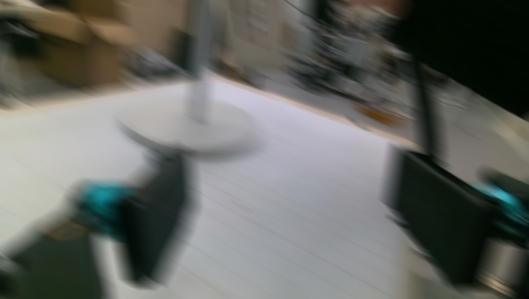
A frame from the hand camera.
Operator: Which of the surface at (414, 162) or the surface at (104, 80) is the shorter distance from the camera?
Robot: The surface at (414, 162) is nearer.
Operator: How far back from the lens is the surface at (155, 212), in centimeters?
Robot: The surface at (155, 212) sits about 7.1 centimetres away.
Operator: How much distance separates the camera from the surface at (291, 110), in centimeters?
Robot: Depth: 59.5 centimetres.
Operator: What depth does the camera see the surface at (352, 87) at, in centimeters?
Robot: The depth is 345.2 centimetres.
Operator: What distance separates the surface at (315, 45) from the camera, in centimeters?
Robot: I'd say 385.4 centimetres.
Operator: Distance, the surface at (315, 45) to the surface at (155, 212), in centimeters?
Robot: Approximately 413.9 centimetres.
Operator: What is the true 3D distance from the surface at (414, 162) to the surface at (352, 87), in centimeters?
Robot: roughly 361.8 centimetres
